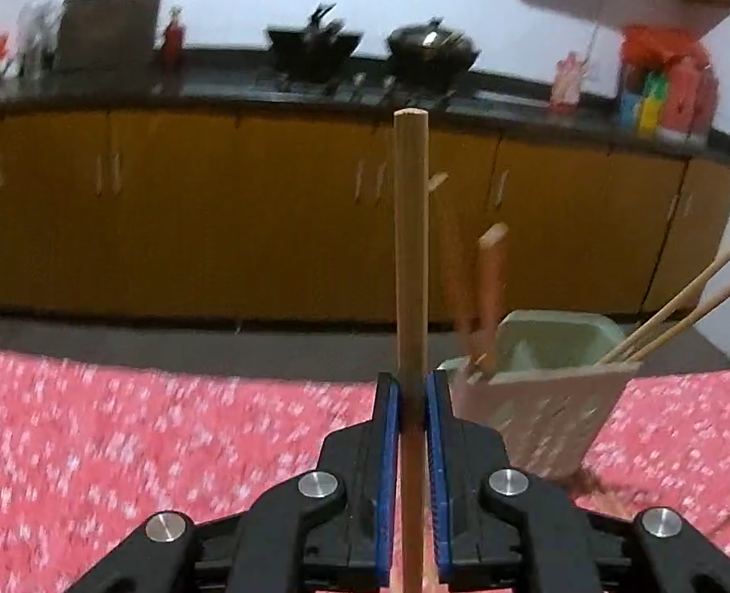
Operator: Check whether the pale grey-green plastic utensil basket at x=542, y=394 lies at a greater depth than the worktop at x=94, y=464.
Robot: no
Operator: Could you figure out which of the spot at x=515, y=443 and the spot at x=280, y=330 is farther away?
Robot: spot at x=280, y=330
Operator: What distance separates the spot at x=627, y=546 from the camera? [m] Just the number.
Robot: 0.061
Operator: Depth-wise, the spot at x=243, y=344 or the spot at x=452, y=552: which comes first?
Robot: spot at x=452, y=552
